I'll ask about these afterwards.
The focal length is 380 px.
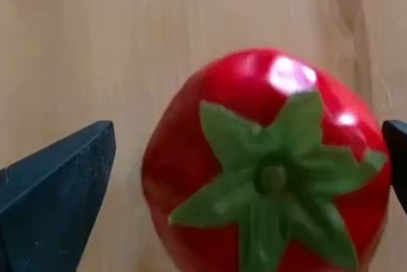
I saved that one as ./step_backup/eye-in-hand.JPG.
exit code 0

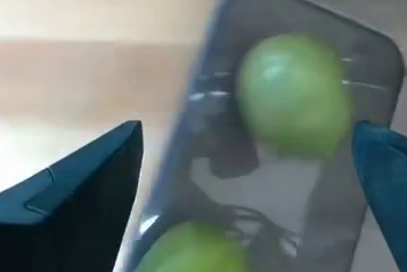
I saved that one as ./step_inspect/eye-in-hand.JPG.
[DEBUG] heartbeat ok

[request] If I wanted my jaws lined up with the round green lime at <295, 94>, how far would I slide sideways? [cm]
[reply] right: 2.3 cm
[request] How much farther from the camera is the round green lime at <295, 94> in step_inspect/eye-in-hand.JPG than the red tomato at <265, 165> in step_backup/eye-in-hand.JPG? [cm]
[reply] 9.0 cm
